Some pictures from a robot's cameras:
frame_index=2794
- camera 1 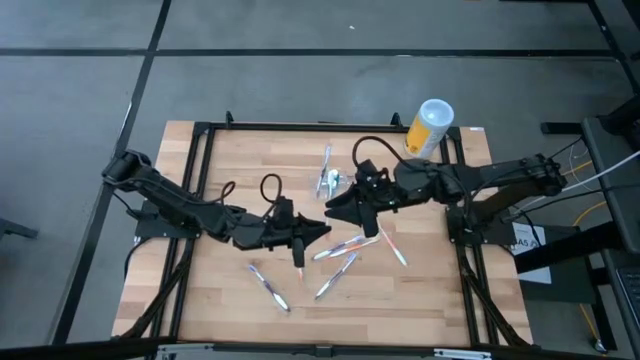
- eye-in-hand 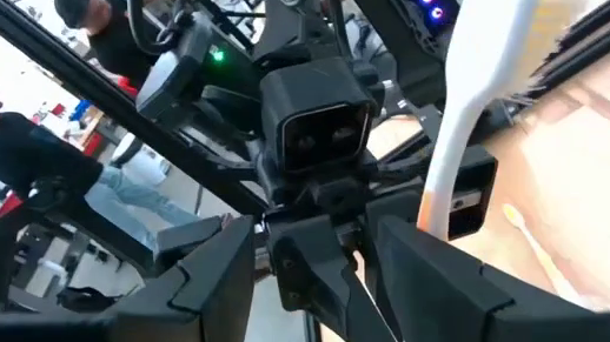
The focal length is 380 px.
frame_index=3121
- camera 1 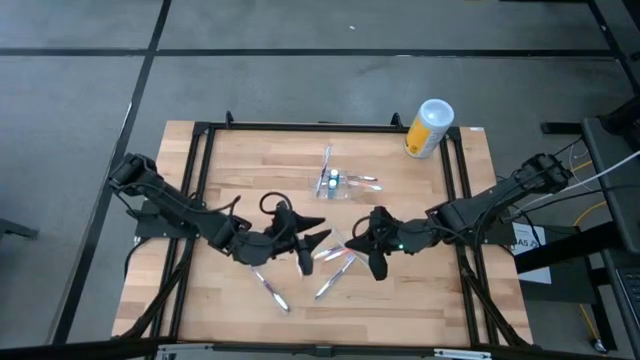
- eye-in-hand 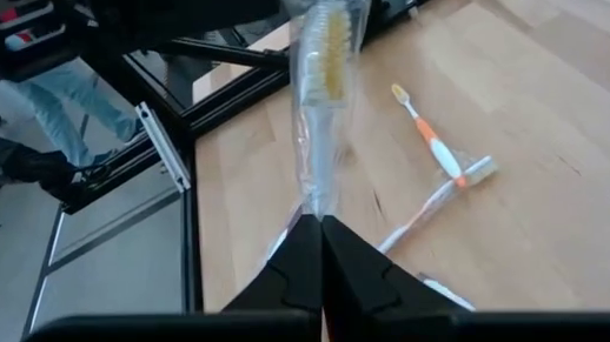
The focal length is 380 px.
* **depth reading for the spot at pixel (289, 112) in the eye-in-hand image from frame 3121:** 575 millimeters.
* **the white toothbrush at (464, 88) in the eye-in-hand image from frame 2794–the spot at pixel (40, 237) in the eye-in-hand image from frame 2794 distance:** 4518 millimeters.
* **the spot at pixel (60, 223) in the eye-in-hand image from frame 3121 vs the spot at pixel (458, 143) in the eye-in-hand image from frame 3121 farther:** The spot at pixel (60, 223) in the eye-in-hand image from frame 3121.
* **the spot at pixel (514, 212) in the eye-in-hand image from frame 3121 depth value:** 343 millimeters.
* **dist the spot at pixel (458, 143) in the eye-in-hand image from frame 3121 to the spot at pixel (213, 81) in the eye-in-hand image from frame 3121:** 494 millimeters.
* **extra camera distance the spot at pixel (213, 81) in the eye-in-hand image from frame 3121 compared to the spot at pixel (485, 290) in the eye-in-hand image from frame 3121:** 421 millimeters.
